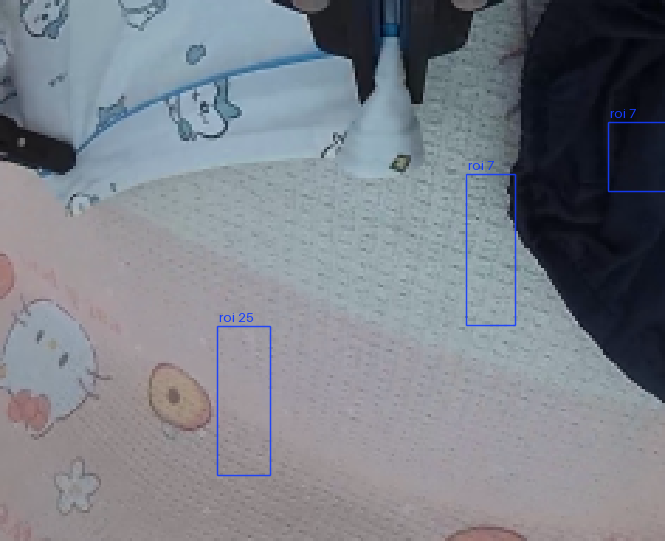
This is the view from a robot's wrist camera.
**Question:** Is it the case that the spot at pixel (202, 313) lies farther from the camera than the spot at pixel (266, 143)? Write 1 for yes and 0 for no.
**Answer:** 1

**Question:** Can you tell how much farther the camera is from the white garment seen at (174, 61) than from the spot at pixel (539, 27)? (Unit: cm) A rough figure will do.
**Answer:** Approx. 7 centimetres.

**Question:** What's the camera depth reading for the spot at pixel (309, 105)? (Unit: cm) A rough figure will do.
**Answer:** Approx. 17 centimetres.

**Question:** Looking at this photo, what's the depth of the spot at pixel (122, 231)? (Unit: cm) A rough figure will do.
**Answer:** Approx. 31 centimetres.

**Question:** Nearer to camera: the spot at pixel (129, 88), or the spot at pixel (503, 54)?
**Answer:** The spot at pixel (503, 54).

